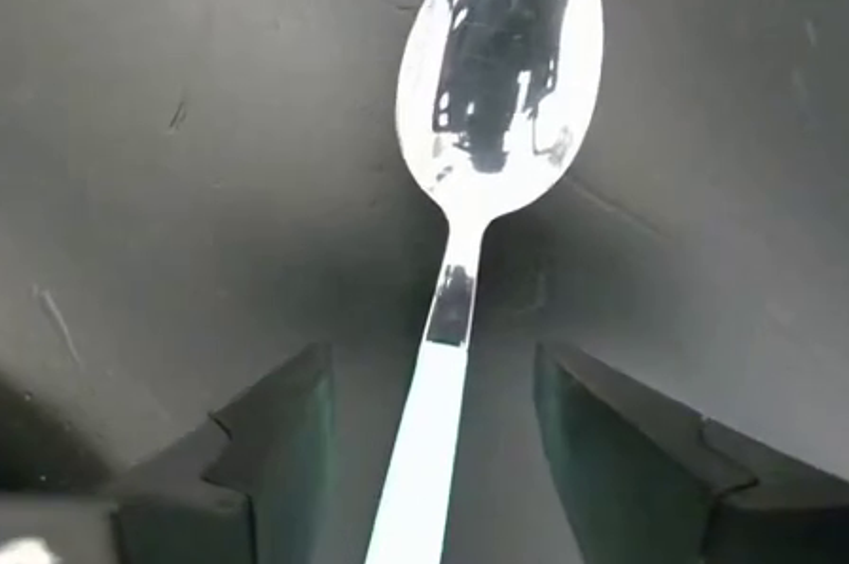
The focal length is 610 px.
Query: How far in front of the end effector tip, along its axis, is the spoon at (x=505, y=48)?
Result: ~27 millimetres.
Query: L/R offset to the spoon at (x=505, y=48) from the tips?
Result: 14 millimetres right.
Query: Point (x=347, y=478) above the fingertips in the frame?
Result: No.
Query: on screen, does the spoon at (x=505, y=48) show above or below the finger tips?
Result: Above.
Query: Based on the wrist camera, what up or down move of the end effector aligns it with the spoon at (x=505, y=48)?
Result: 53 millimetres up.
